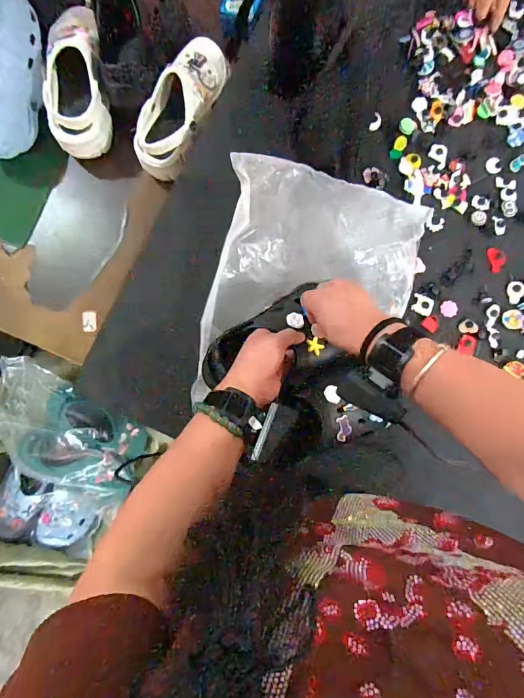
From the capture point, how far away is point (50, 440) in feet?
2.825

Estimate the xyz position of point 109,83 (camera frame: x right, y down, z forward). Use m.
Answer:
(-0.256, -0.447, 0.658)

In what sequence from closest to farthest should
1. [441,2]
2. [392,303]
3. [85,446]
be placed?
[392,303] < [441,2] < [85,446]

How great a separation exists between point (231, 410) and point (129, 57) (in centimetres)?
62.1

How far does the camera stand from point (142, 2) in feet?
2.085

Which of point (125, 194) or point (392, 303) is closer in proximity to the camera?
point (392, 303)

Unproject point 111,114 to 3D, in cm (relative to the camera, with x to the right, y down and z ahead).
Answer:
(-26.9, -42.0, 70.0)

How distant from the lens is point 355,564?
0.247 meters

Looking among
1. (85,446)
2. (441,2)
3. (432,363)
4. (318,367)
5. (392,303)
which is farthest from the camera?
(85,446)

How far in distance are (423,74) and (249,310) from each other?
476 mm

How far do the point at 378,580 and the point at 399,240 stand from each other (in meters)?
0.464

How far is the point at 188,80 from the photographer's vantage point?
0.645 metres

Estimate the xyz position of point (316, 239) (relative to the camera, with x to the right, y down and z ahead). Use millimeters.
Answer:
(79, -159, 565)

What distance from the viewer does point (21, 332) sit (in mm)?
720

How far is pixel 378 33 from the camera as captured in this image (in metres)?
0.634

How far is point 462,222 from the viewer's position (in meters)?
0.608

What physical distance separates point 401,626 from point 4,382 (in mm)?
951

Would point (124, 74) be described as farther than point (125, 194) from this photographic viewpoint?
No

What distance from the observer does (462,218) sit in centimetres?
60.8

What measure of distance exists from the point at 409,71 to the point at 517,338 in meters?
0.459

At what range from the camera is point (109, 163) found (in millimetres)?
744

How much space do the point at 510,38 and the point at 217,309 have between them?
64.1 centimetres

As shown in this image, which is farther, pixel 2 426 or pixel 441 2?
pixel 2 426
